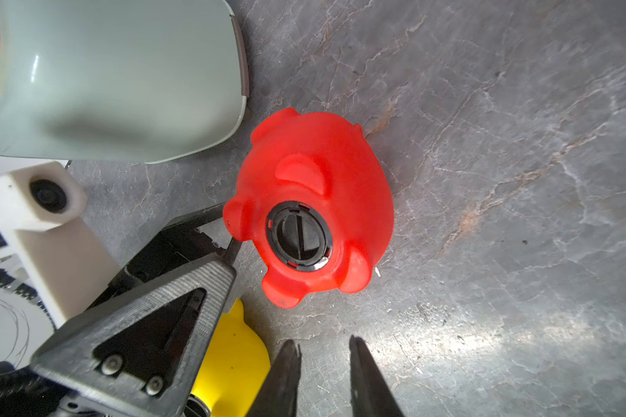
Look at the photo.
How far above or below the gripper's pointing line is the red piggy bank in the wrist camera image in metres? 0.032 up
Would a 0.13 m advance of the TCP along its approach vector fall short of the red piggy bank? No
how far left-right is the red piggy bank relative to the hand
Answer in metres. 0.007 to the left
